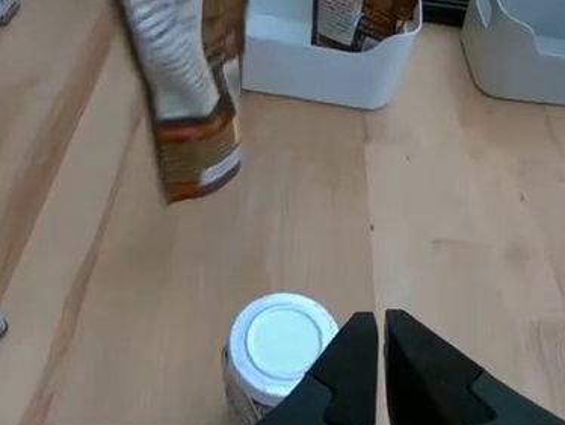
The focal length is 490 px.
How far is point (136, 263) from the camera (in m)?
0.33
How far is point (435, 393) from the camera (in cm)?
6.8
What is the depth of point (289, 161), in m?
0.40
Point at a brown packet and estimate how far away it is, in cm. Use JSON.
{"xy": [364, 2], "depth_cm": 38.7}
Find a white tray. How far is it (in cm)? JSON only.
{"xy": [290, 68], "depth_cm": 41.6}
